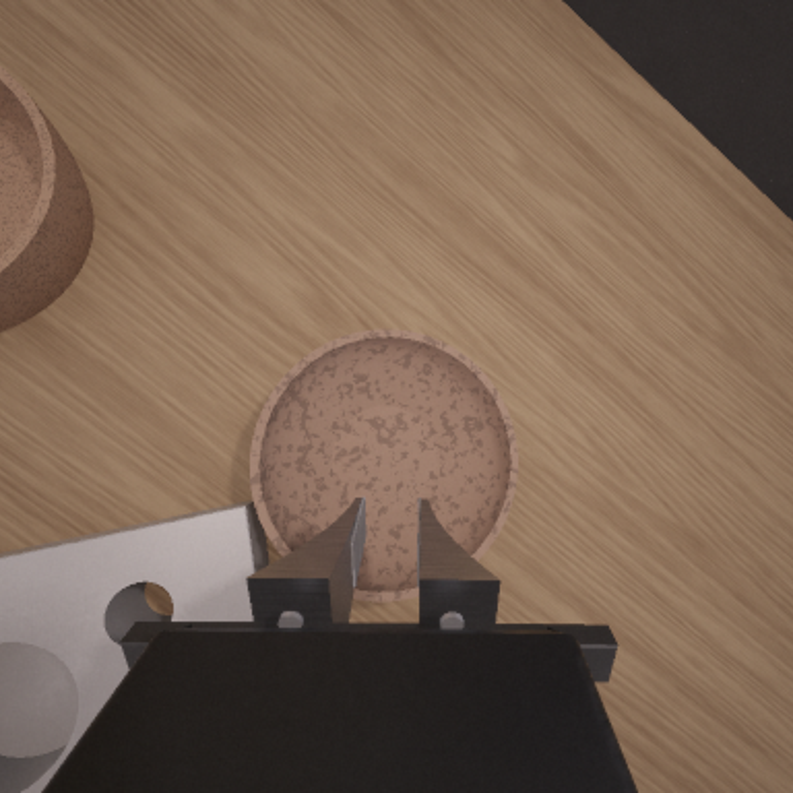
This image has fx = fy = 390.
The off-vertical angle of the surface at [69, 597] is 90°.
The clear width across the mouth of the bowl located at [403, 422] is 4.2 inches.
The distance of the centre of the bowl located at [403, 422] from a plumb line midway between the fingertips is 0.8 inches.
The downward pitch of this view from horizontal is 78°.
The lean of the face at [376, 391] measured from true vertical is 61°.
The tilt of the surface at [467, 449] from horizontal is 35°.
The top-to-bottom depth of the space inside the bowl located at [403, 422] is 1.1 inches.
